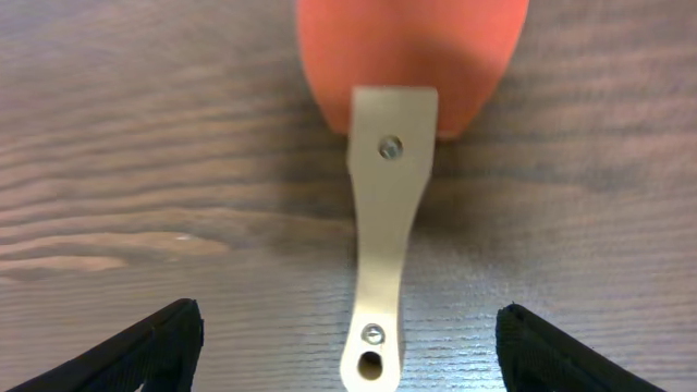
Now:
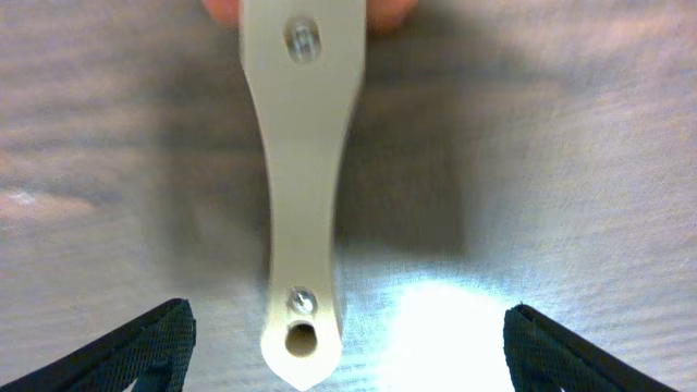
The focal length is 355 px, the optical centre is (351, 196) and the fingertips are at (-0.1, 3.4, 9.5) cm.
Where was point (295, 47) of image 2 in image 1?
[385, 153]
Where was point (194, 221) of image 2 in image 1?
[298, 267]
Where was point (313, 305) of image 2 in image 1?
[381, 338]
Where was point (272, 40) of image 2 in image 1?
[370, 150]
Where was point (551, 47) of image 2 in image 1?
[576, 157]
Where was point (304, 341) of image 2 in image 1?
[374, 369]
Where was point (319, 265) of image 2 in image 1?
[389, 308]
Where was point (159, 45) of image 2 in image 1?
[290, 143]
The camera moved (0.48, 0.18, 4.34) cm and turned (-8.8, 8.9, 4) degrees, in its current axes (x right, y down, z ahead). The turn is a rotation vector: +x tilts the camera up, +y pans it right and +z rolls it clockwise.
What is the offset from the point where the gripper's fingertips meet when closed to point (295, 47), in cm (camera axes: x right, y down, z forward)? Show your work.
In image 1: (385, 153)
Lens distortion: small
With the camera's turn undone = (385, 153) rotated by (8.8, -8.9, -4) degrees = (325, 96)
Disparity in y = 96 − 47 = 49 px
Pixels from centre = 96 − 196 = -100 px
Depth = (focal length × move down − pixels from centre × move ahead) / disparity = (355 × 0.18 − (-100) × 4.34) / 49 = (63.9 − (-434)) / 49 = 497.9 / 49 = 10.2 cm
Right of the camera = (x − centre x) × depth / focal length = (295 − 351) × 10.2 / 355 = -1.6 cm
Down from the camera = (y − centre y) × depth / focal length = (47 − 196) × 10.2 / 355 = -4.3 cm
From the fingertips = (right, down, depth) − fingertips = (-1.6, -4.3, 10.2) − (-0.1, 3.4, 9.5) = (-1.5, -7.7, 0.7) cm
Between the fingers? no
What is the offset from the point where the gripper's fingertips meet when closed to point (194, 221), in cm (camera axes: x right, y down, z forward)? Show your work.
In image 1: (298, 267)
Lens distortion: small
With the camera's turn undone = (298, 267) rotated by (8.8, -8.9, -4) degrees = (245, 218)
Disparity in x = 245 − 194 = 51 px
Pixels from centre = 245 − 351 = -106 px
Depth = (focal length × move right − pixels from centre × move ahead) / disparity = (355 × 0.48 − (-106) × 4.34) / 51 = (170.4 − (-460.04)) / 51 = 630.44 / 51 = 12.4 cm
Right of the camera = (x − centre x) × depth / focal length = (194 − 351) × 12.4 / 355 = -5.5 cm
Down from the camera = (y − centre y) × depth / focal length = (221 − 196) × 12.4 / 355 = 0.9 cm
From the fingertips = (right, down, depth) − fingertips = (-5.5, 0.9, 12.4) − (-0.1, 3.4, 9.5) = (-5.4, -2.5, 2.9) cm
Between the fingers? no
